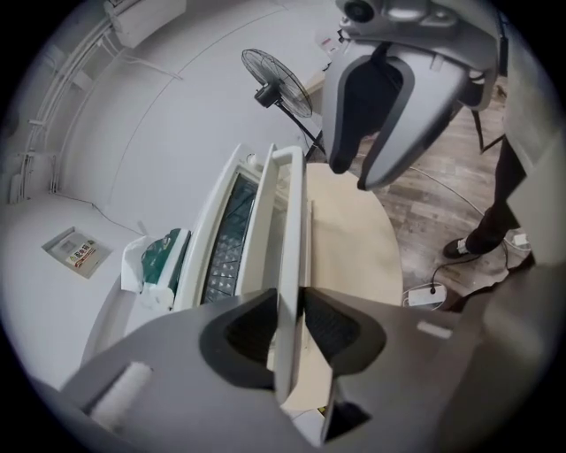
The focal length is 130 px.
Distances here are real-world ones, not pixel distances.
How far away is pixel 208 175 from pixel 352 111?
64.41 inches

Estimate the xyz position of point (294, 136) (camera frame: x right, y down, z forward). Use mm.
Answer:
(159, -1290, 1746)

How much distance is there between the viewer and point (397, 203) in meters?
0.831

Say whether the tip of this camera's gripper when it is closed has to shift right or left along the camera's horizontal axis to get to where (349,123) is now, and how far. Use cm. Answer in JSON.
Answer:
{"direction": "right", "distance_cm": 4.2}

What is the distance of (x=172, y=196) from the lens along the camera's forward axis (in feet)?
3.928

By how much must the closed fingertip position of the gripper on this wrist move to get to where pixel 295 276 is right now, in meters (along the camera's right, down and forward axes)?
(0.003, -0.006, 0.006)

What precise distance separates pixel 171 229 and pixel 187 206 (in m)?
0.340

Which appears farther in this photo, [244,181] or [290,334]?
[244,181]

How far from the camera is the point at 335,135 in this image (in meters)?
0.086

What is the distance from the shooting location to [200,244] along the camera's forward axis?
0.512 feet

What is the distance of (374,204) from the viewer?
10.16 inches

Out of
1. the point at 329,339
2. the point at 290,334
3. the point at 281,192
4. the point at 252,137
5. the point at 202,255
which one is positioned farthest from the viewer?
the point at 252,137

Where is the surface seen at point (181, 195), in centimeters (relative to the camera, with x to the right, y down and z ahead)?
(-113.4, -32.8, 125.1)

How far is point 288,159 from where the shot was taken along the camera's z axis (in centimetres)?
19.7

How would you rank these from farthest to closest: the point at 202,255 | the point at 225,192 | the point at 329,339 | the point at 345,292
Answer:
1. the point at 345,292
2. the point at 225,192
3. the point at 202,255
4. the point at 329,339

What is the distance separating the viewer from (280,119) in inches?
61.68

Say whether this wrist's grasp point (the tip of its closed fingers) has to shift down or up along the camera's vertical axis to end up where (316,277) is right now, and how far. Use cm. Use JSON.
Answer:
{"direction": "down", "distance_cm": 7.4}

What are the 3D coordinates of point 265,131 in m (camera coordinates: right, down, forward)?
(-0.238, -1.217, 1.526)

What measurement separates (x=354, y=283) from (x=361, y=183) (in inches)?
8.91

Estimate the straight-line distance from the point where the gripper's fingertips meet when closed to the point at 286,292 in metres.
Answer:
0.010

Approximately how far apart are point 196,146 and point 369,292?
1790 millimetres

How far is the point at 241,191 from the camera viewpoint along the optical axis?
0.272m

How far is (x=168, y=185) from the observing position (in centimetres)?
114.7

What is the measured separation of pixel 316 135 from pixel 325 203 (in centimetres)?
213.4

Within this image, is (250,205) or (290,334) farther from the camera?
(250,205)

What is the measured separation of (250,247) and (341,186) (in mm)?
309

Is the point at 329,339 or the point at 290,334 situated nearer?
the point at 329,339
